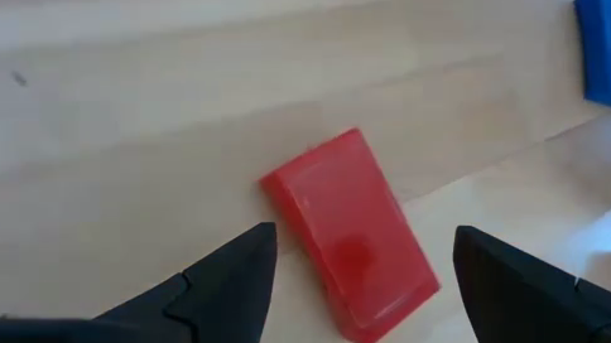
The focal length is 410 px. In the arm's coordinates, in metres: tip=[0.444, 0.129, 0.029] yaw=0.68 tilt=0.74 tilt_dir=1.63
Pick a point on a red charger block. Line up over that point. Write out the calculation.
Red charger block: at (328, 191)
Going straight down, the gripper lands at: (332, 245)
Error right in the image ≈ -0.001 m
Error up in the image ≈ 0.016 m
Image right, in the arm's axes = (cos(yaw), sin(yaw)) = (cos(0.68), sin(0.68)) = (0.778, 0.629)
Image up, in the arm's axes = (-sin(yaw), cos(yaw)) = (-0.629, 0.778)
Move = error right × image right + error up × image up = -0.001 × (0.778, 0.629) + 0.016 × (-0.629, 0.778) = (-0.011, 0.012) m
New position = tip + move = (0.444, 0.129) + (-0.011, 0.012) = (0.433, 0.141) m
Length of the move = √((-0.011)² + 0.012²) = 0.016 m
Lined up already (within 0.02 m)? 0.016 < 0.02, so yes
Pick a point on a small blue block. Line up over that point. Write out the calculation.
Small blue block: at (609, 17)
Going straight down, the gripper lands at: (332, 245)
Error right in the image ≈ 0.163 m
Error up in the image ≈ 0.124 m
Image right, in the arm's axes = (cos(yaw), sin(yaw)) = (cos(0.68), sin(0.68)) = (0.778, 0.629)
Image up, in the arm's axes = (-sin(yaw), cos(yaw)) = (-0.629, 0.778)
Move = error right × image right + error up × image up = 0.163 × (0.778, 0.629) + 0.124 × (-0.629, 0.778) = (0.049, 0.199) m
New position = tip + move = (0.444, 0.129) + (0.049, 0.199) = (0.493, 0.328) m
Length of the move = √(0.049² + 0.199²) = 0.205 m
Lined up already (within 0.02 m)? 0.205 ≥ 0.02, so no
